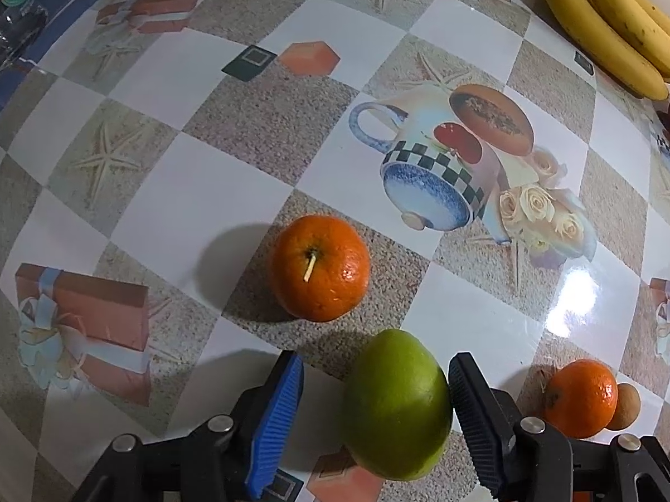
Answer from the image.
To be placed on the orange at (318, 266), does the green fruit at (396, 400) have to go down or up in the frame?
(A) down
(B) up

(B) up

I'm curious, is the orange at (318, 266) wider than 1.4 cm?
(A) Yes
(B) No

(A) Yes

